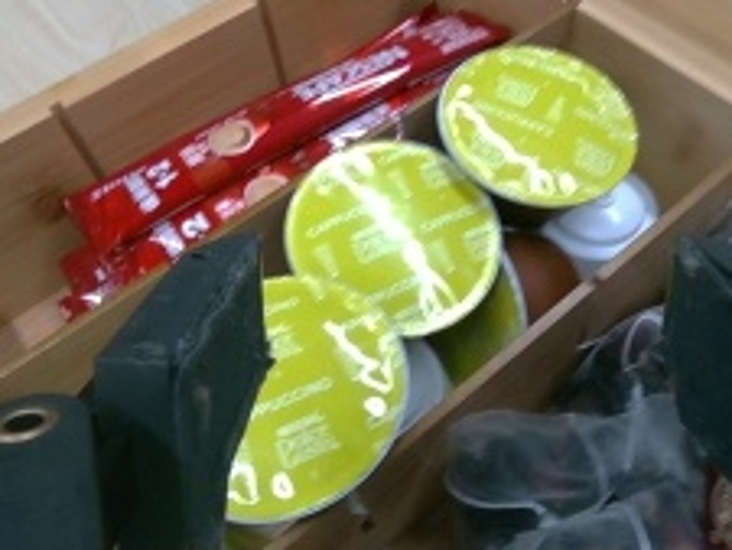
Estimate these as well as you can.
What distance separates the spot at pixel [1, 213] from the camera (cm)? 21.5 centimeters
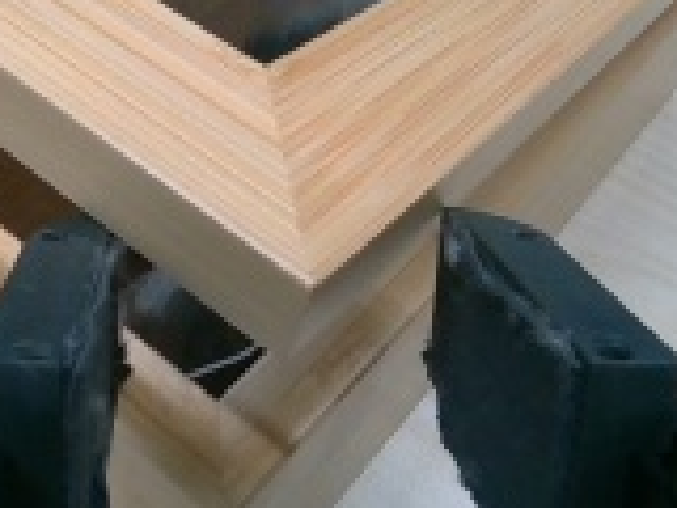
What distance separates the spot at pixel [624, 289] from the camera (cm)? 25.2 centimeters
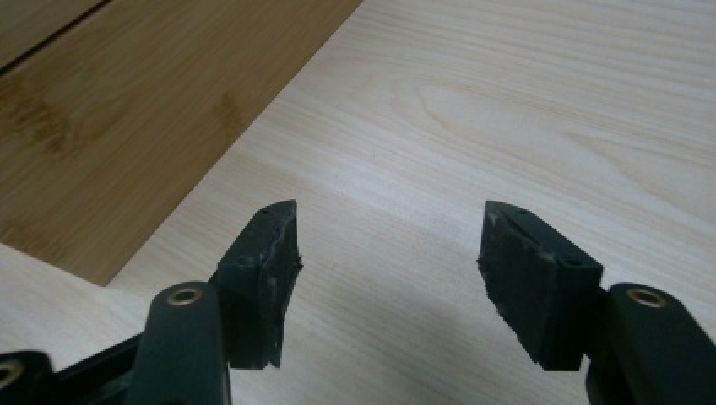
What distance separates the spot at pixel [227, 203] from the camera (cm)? 15.4 centimeters
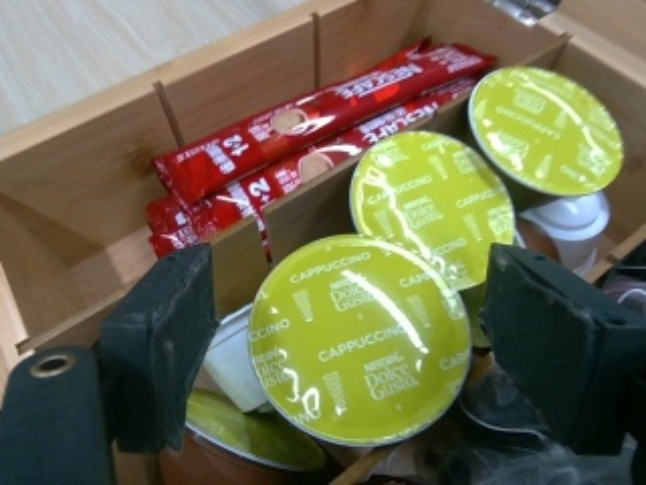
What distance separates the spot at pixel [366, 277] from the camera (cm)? 11.1 centimeters
